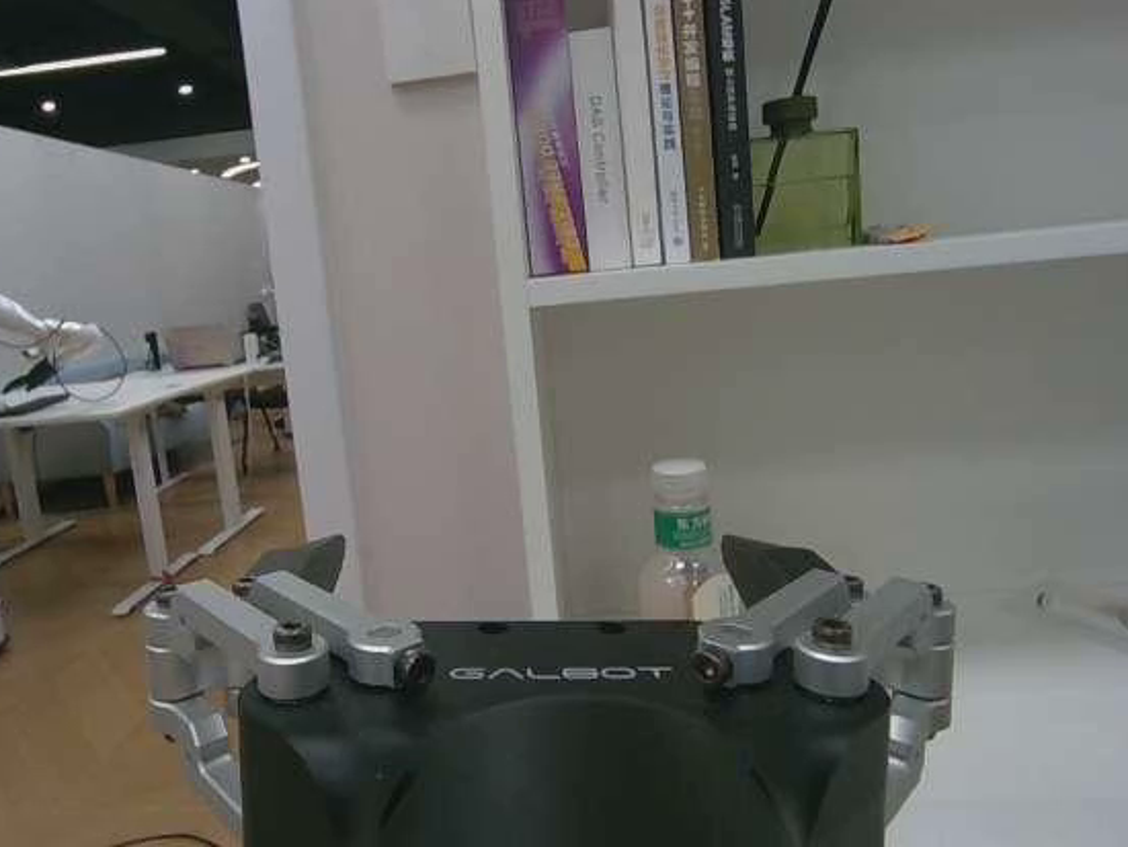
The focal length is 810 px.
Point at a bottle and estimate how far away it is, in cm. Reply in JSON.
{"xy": [683, 585], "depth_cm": 56.2}
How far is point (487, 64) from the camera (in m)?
0.516
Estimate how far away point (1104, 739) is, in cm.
54.9
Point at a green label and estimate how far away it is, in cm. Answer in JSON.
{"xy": [679, 530], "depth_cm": 56.6}
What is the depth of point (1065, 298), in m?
0.729
